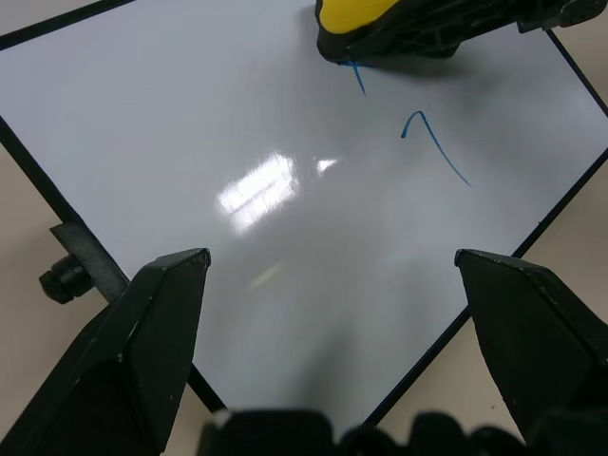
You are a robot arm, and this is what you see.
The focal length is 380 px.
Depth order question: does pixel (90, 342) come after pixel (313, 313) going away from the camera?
No.

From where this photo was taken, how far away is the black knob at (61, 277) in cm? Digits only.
10.6

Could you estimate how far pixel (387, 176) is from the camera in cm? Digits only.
16.5

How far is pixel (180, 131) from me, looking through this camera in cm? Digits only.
13.8

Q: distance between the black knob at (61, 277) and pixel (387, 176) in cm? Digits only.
12.7

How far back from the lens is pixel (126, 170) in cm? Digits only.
12.8

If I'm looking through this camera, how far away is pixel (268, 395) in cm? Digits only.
12.5

